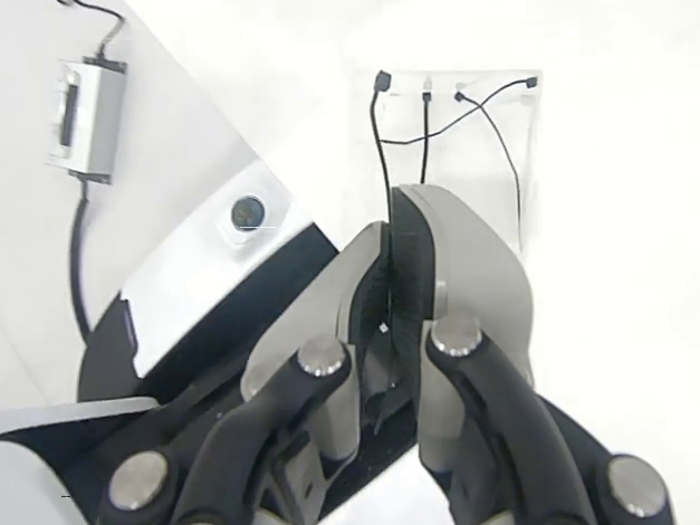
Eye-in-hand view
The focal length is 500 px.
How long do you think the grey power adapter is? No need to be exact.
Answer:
about 0.27 m
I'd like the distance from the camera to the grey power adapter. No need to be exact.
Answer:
about 1.13 m
